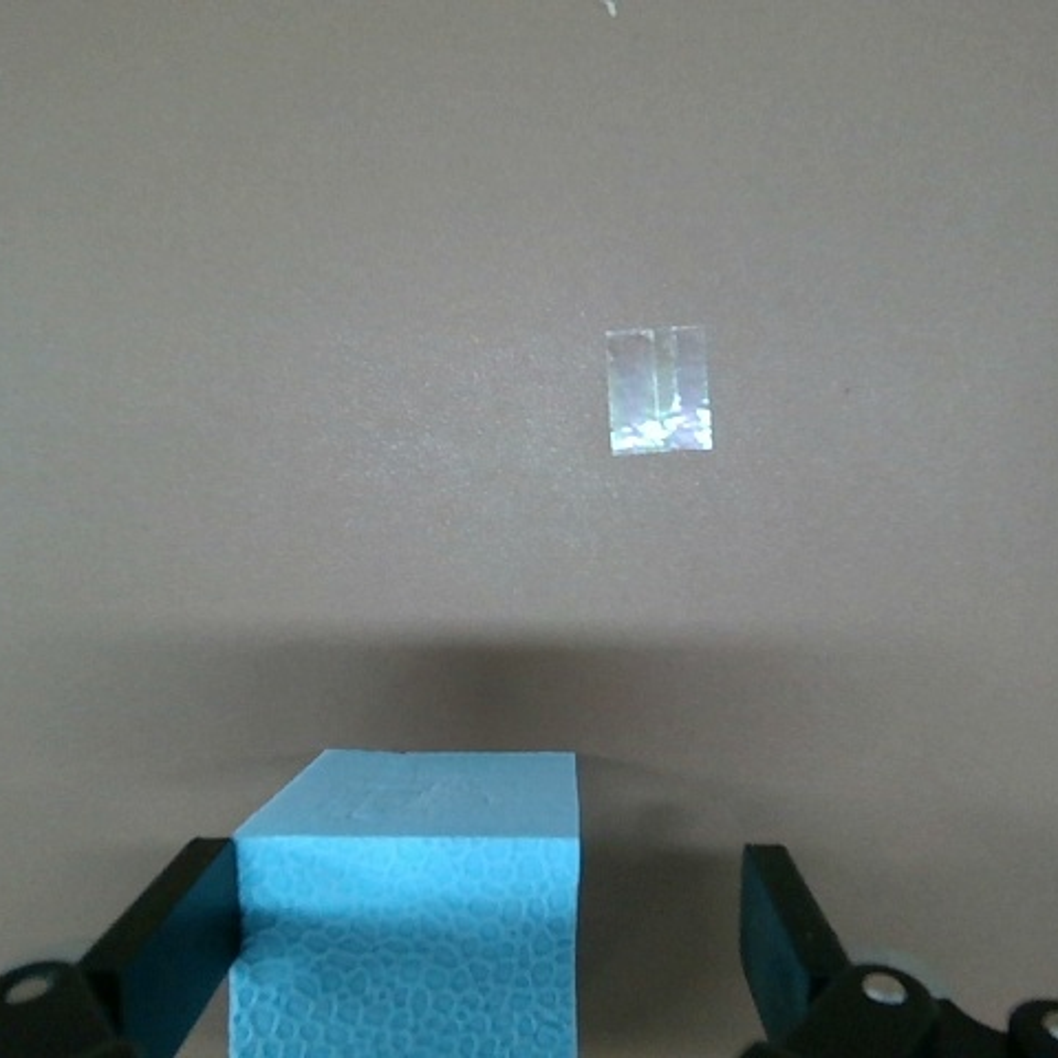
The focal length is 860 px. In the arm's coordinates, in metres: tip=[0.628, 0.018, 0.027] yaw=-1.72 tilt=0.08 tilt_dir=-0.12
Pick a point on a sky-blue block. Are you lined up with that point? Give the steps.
Sky-blue block: at (411, 880)
Where the gripper would land: (493, 861)
Error right in the picture: about -0.014 m
Error up in the picture: about 0.003 m
Picture right, in the arm's axes = (cos(yaw), sin(yaw)) = (cos(-1.72), sin(-1.72)) = (-0.149, -0.989)
Picture up, in the arm's axes = (-sin(yaw), cos(yaw)) = (0.989, -0.149)
Move = error right * picture right + error up * picture up = -0.014 * (-0.149, -0.989) + 0.003 * (0.989, -0.149) = (0.005, 0.013) m
New position = tip + move = (0.628, 0.018) + (0.005, 0.013) = (0.633, 0.031) m
Distance to move = sqrt(0.005^2 + 0.013^2) = 0.014 m
Lined up (within 0.02 m)? 0.014 < 0.02, so yes
